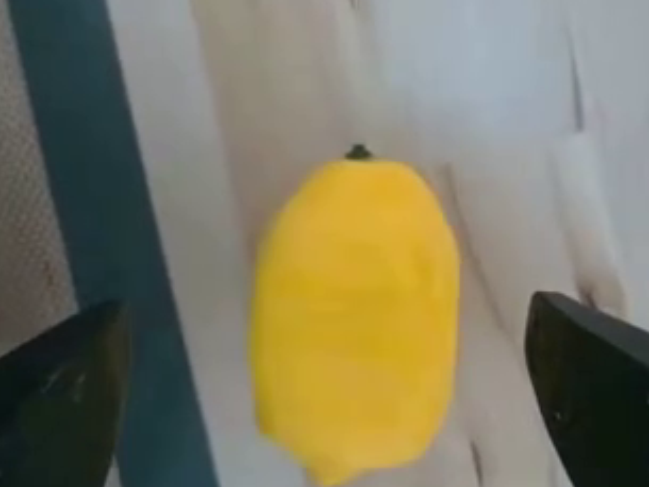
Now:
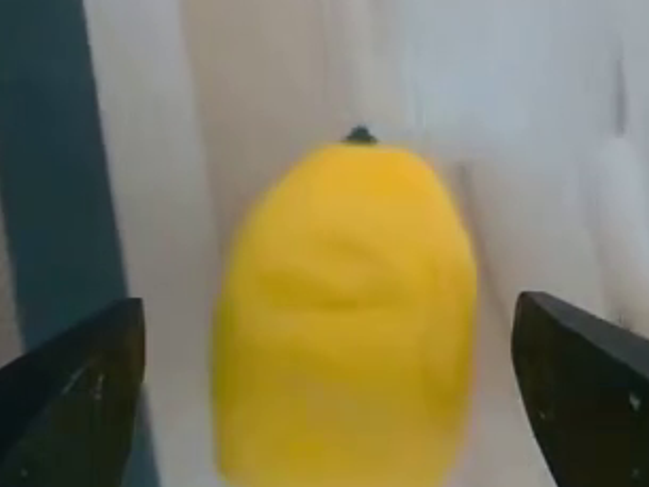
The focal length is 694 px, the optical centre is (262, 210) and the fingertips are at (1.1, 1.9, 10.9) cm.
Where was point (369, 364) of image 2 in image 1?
[376, 343]
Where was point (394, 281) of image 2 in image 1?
[394, 275]
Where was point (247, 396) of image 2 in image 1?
[279, 372]
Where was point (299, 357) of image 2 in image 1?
[320, 339]
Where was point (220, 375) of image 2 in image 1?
[256, 354]
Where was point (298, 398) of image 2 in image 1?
[321, 371]
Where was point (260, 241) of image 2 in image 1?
[282, 245]
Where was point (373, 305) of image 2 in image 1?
[379, 296]
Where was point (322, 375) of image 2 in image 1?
[339, 353]
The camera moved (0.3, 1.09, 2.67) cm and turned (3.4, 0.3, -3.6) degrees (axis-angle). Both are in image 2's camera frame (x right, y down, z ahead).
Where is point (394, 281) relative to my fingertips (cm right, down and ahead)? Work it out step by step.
In image 1: (394, 275)
Lens distortion: small
With the camera's turn undone = (394, 275) rotated by (-3.4, -0.3, 3.6) degrees = (386, 325)
Shift in y = 325 - 281 = 44 px
Pixels from centre = 325 - 210 = 115 px
Depth = (focal length · move down - pixels from centre · move ahead) / shift = (694 · 1.09 - 115 · 2.67) / 44 = (756.46 - 307.05) / 44 = 449.41 / 44 = 10.2 cm
Right of the camera = (x - centre x) · depth / focal length = (394 - 262) · 10.2 / 694 = 1.9 cm
Down from the camera = (y - centre y) · depth / focal length = (281 - 210) · 10.2 / 694 = 1.0 cm
From the fingertips = (right, down, depth) - fingertips = (1.9, 1.0, 10.2) - (1.1, 1.9, 10.9) = (0.8, -0.9, -0.7) cm
Between the fingers? yes
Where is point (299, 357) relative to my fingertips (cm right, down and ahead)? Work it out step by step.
In image 1: (320, 339)
Lens distortion: small
With the camera's turn undone = (320, 339) rotated by (-3.4, -0.3, 3.6) degrees = (307, 385)
Shift in y = 385 - 357 = 28 px
Pixels from centre = 385 - 210 = 175 px
Depth = (focal length · move down - pixels from centre · move ahead) / shift = (694 · 1.09 - 175 · 2.67) / 28 = (756.46 - 467.25) / 28 = 289.21 / 28 = 10.3 cm
Right of the camera = (x - centre x) · depth / focal length = (299 - 262) · 10.3 / 694 = 0.5 cm
Down from the camera = (y - centre y) · depth / focal length = (357 - 210) · 10.3 / 694 = 2.2 cm
From the fingertips = (right, down, depth) - fingertips = (0.5, 2.2, 10.3) - (1.1, 1.9, 10.9) = (-0.6, 0.3, -0.6) cm
Between the fingers? yes
